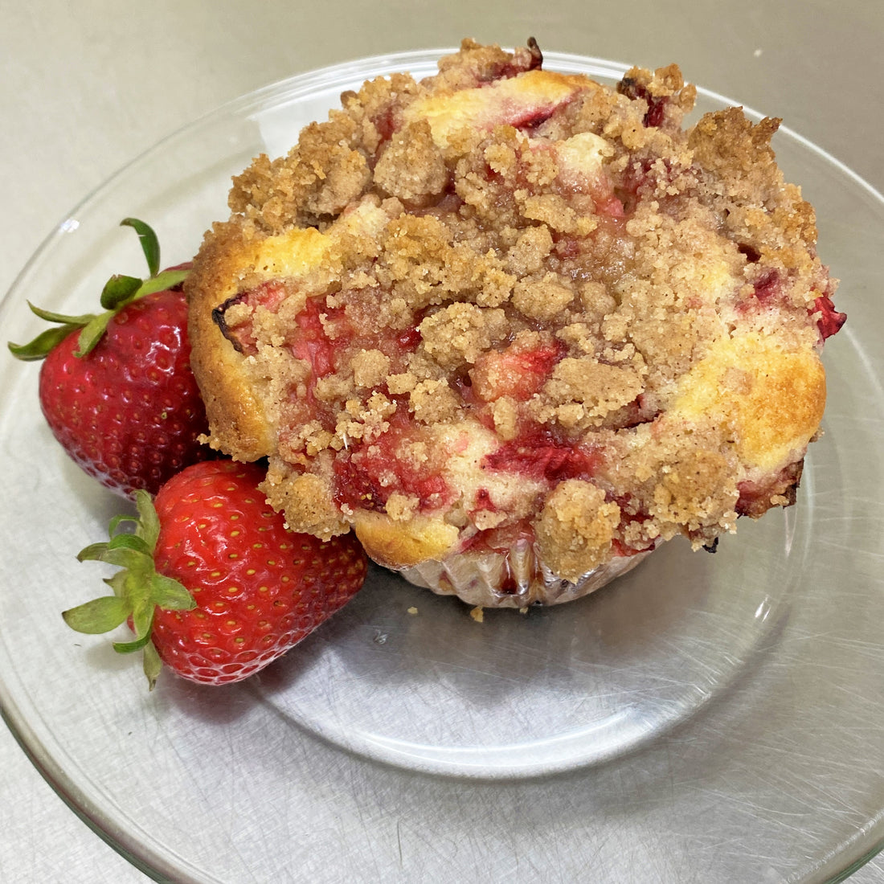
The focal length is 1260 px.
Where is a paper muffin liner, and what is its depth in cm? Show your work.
Pixel: (511, 578)
Endpoints: (403, 576), (651, 551)
Span in the image = sqrt((651 - 403)^2 + (576 - 551)^2) = 249 px
Actual span ≈ 4.2 cm
Depth = focal length * actual span / span in the image = 1260 * 4.2 / 249 = 21.3 cm
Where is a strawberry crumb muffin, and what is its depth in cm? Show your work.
Pixel: (514, 324)
Endpoints: (192, 328), (841, 319)
Span in the image = sqrt((841 - 192)^2 + (328 - 319)^2) = 649 px
Actual span ≈ 9.7 cm
Depth = focal length * actual span / span in the image = 1260 * 9.7 / 649 = 18.8 cm
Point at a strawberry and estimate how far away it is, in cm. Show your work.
Pixel: (217, 576)
Endpoints: (65, 611), (365, 566)
Span in the image = sqrt((365 - 65)^2 + (611 - 566)^2) = 303 px
Actual span ≈ 4.9 cm
Depth = focal length * actual span / span in the image = 1260 * 4.9 / 303 = 20.4 cm
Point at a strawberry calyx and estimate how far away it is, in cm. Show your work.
Pixel: (131, 585)
Endpoints: (136, 492), (149, 686)
Span in the image = sqrt((149 - 136)^2 + (686 - 492)^2) = 194 px
Actual span ≈ 3.1 cm
Depth = focal length * actual span / span in the image = 1260 * 3.1 / 194 = 20.1 cm
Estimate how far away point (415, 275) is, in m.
0.186
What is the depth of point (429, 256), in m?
0.186
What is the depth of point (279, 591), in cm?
20.6
